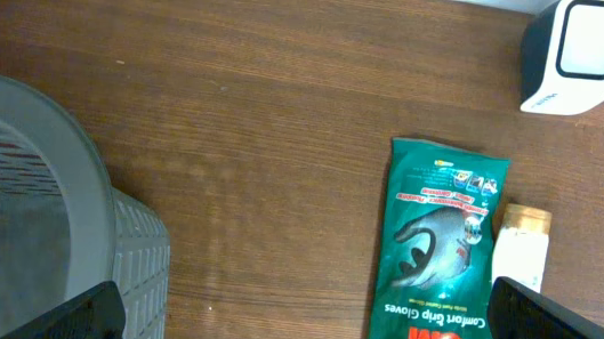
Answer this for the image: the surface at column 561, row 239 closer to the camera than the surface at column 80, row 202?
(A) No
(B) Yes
A

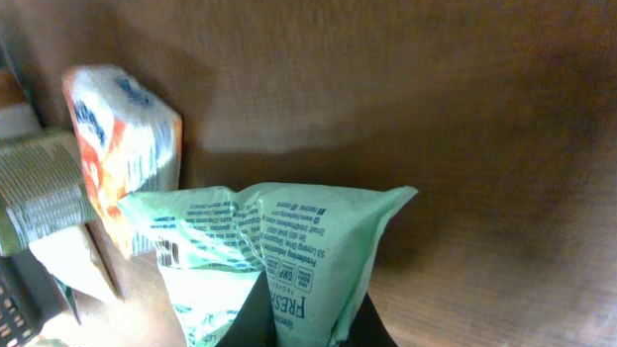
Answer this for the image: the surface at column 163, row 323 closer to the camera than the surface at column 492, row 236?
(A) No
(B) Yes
A

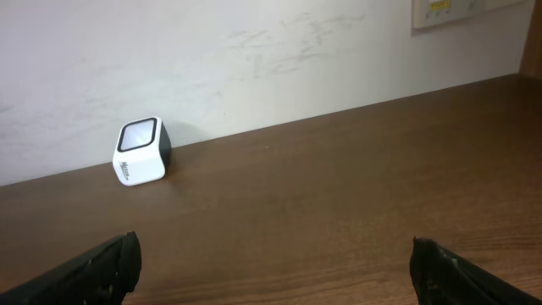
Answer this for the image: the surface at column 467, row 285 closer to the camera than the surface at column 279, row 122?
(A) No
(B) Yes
B

